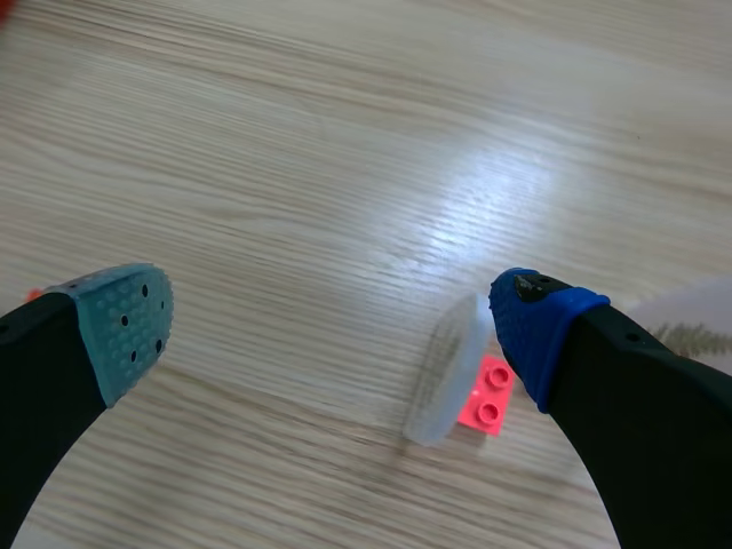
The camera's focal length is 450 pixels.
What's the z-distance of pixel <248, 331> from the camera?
22.1 cm

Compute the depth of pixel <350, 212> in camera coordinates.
24.0 cm

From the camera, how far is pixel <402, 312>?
22.6 cm

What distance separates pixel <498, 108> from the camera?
26.0 cm

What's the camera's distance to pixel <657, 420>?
6.9 cm

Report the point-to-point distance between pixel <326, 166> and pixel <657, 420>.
20.8 cm

